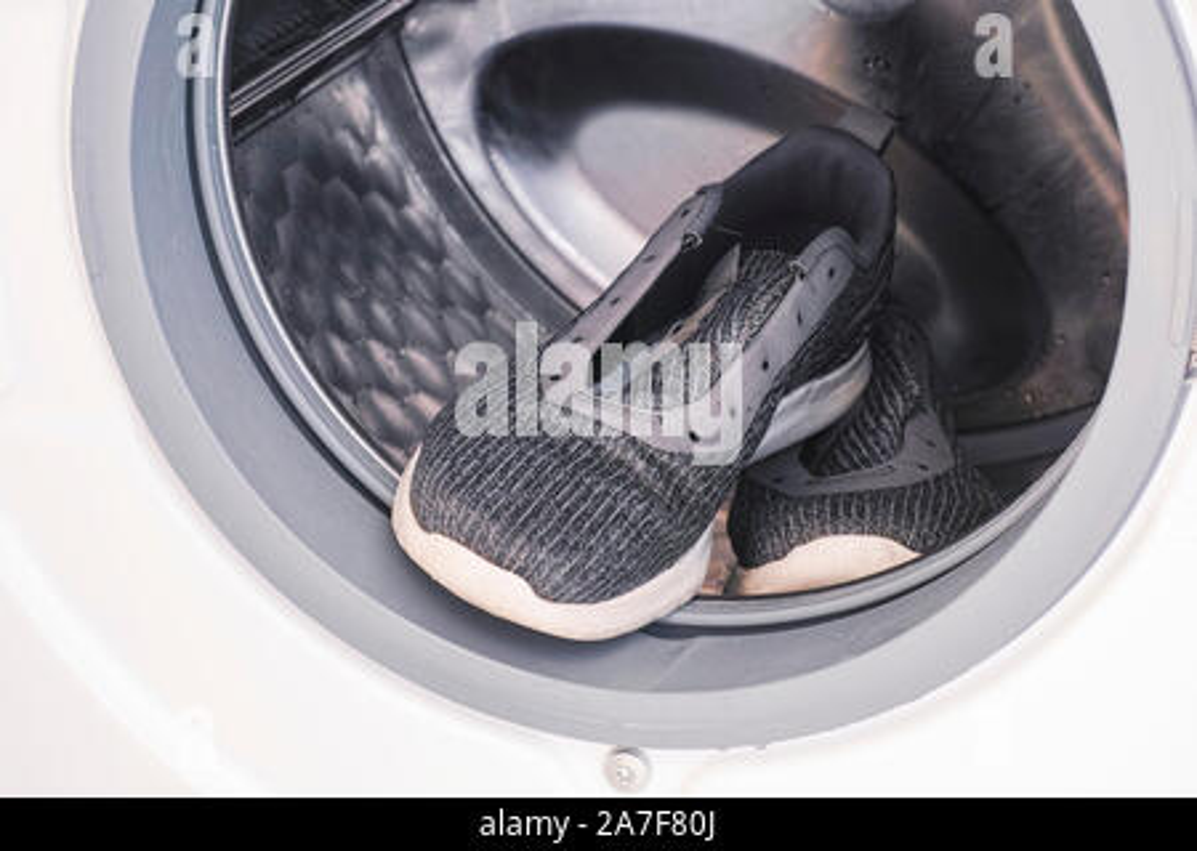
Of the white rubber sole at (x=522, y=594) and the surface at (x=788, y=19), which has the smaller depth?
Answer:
The closer one is the white rubber sole at (x=522, y=594).
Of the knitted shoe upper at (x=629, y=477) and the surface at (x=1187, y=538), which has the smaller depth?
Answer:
The closer one is the surface at (x=1187, y=538).
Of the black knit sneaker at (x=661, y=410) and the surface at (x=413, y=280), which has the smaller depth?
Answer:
The closer one is the black knit sneaker at (x=661, y=410).
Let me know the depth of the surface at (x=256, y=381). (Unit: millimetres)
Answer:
Approximately 786 mm.
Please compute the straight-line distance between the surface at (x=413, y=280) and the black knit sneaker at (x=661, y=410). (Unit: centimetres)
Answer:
Estimated: 27.3 cm.
